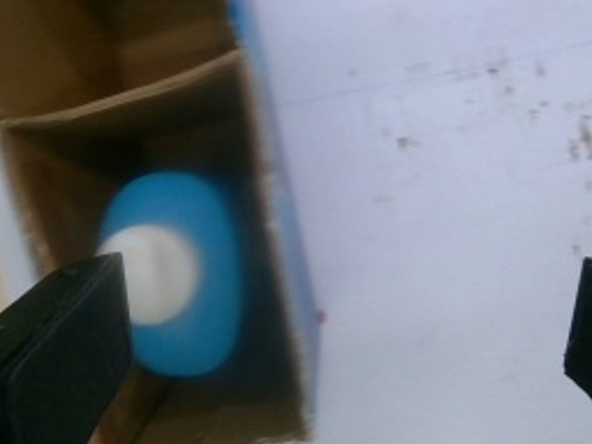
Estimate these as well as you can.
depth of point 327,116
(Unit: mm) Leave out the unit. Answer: 347
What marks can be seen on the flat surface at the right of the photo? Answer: It has scattered small brownish specks and stains.
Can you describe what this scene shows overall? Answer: An open cardboard box with a divider sits on the left, and a rounded container with a cap is inside one section. A pale flat surface fills the right side. Dark gripper parts show at the left and right edges, and the photo is somewhat blurry.
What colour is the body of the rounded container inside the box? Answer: Bright blue
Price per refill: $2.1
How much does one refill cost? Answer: One refill costs $2.1.
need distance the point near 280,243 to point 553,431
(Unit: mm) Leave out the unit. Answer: 294
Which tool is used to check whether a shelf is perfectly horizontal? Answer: A spirit level
